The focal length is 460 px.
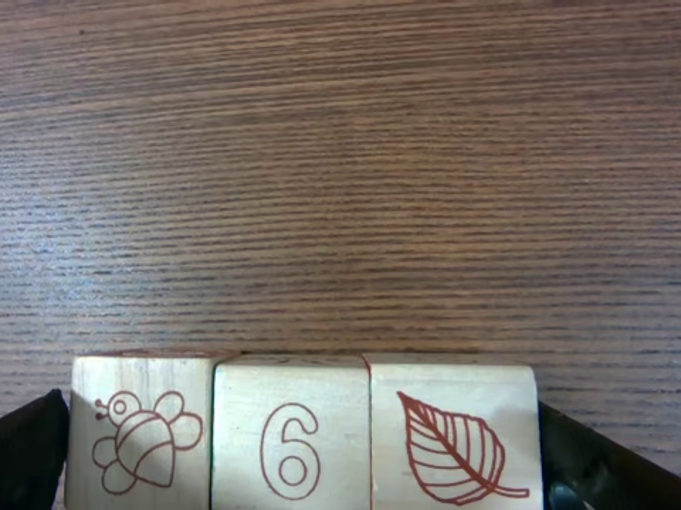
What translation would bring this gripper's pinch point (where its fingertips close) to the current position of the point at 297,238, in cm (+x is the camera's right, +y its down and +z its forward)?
(-0.1, -3.9, 2.9)

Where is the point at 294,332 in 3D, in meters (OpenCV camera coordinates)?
(-0.012, 0.020, 0.119)

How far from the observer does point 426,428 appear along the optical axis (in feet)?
0.264

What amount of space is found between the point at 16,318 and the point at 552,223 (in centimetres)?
14.7

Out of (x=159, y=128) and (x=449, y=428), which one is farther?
(x=159, y=128)

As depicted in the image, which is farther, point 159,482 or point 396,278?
point 396,278

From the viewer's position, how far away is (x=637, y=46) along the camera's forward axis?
13.2 cm

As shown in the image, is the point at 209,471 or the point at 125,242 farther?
the point at 125,242

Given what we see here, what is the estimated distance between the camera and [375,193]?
0.125 m

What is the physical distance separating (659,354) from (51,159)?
17.0 cm

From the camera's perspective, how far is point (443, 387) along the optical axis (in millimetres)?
82

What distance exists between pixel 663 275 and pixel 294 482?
4.11 inches

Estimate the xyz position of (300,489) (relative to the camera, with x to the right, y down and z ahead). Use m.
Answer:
(-0.007, 0.040, 0.078)

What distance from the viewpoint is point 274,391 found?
8.0cm

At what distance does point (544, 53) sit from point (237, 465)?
0.129m

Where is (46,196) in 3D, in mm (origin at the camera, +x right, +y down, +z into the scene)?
(-85, -17, 124)

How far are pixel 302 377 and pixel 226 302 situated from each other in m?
0.047

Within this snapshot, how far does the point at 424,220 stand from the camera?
0.407 ft

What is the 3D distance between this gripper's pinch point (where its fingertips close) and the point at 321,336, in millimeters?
29

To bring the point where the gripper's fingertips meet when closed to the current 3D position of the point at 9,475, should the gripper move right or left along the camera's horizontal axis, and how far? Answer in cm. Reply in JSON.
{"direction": "left", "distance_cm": 4.5}

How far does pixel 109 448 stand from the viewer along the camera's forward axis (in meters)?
0.077

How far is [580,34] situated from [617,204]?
0.048 meters

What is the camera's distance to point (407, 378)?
8.2 centimetres

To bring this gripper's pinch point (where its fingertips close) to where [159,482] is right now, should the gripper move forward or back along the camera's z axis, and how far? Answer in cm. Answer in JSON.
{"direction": "back", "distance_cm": 1.8}

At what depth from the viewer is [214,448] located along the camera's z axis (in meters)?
0.078
